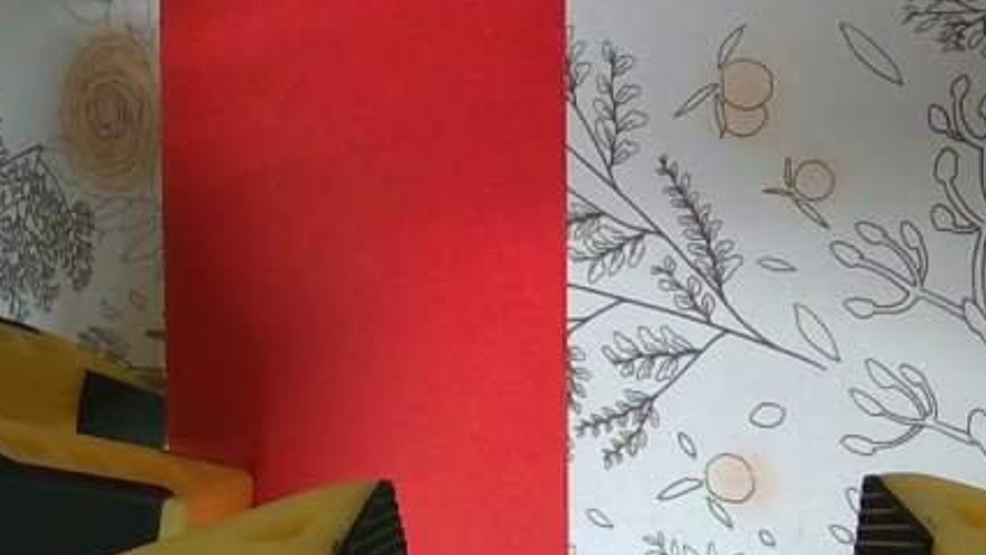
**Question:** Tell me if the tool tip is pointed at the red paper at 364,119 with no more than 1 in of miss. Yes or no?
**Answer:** no

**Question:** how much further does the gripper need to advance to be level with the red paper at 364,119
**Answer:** 10.2 cm

